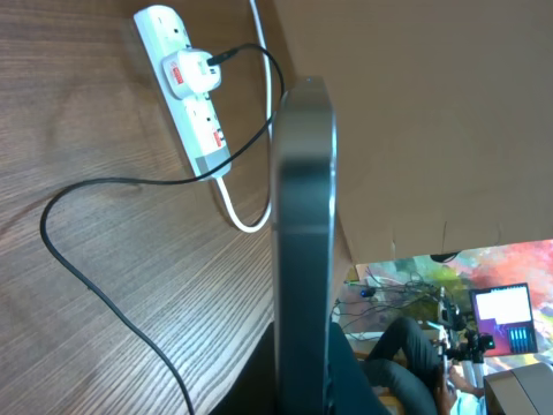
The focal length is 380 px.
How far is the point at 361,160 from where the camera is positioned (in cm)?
80.8

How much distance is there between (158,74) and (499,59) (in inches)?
22.22

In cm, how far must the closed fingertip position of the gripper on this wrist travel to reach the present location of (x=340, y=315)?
276.0

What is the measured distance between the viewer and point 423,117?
713 millimetres

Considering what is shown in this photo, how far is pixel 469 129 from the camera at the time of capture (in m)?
0.69

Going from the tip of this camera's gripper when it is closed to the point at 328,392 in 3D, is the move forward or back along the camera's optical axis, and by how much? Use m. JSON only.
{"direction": "back", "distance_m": 0.028}

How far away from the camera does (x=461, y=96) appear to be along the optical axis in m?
0.67

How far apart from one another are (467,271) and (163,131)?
8.107ft

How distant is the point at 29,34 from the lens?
329 mm

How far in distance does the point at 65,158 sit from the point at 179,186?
134 millimetres

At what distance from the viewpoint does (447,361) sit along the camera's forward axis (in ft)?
5.60

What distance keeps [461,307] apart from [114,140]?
245.6cm

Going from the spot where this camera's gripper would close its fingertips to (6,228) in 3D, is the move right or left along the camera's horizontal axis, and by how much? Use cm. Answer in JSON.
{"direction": "left", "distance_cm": 20.6}

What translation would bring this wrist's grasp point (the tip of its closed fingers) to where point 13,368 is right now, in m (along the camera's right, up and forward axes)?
(-0.194, -0.081, 0.185)

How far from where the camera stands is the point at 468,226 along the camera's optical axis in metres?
0.77

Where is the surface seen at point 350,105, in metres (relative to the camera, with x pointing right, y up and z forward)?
(0.156, 0.212, 0.768)

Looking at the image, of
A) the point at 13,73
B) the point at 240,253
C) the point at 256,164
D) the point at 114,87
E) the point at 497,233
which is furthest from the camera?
the point at 497,233

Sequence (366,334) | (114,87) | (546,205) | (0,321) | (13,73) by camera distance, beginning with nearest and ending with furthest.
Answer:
(0,321)
(13,73)
(114,87)
(546,205)
(366,334)

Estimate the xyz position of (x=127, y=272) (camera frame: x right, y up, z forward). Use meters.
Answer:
(-0.144, -0.063, 0.373)

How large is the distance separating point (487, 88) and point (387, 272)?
2.13 meters

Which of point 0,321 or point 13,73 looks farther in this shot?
point 13,73

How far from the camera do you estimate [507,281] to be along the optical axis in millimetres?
2329

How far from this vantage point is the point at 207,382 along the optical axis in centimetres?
43.9

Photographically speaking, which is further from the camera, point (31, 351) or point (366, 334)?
point (366, 334)

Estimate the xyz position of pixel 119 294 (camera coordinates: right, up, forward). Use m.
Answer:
(-0.147, -0.082, 0.361)

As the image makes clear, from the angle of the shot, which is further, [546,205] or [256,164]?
[546,205]

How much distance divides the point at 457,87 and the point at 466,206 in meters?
0.24
